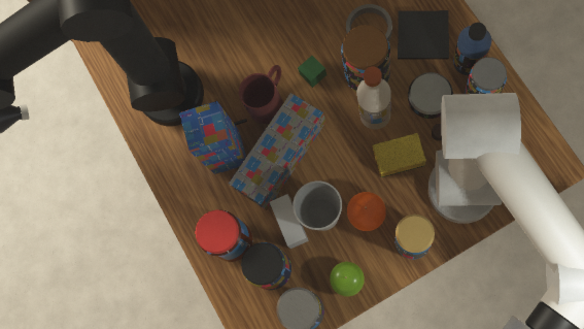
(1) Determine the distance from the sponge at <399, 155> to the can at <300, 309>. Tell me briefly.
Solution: Best guess: 0.34 meters.
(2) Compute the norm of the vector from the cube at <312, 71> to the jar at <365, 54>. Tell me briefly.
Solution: About 0.16 meters apart.
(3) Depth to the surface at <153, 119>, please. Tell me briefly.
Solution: It's about 1.47 meters away.
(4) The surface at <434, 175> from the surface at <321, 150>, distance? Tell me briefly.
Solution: Looks like 0.22 meters.
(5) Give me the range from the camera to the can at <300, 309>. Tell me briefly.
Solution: The depth is 1.28 meters.
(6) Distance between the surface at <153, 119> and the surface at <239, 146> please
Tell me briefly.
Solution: 0.19 meters or so.
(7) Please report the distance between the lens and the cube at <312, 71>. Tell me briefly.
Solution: It's roughly 1.44 meters from the lens.
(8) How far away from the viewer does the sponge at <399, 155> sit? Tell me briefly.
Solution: It's about 1.39 meters away.
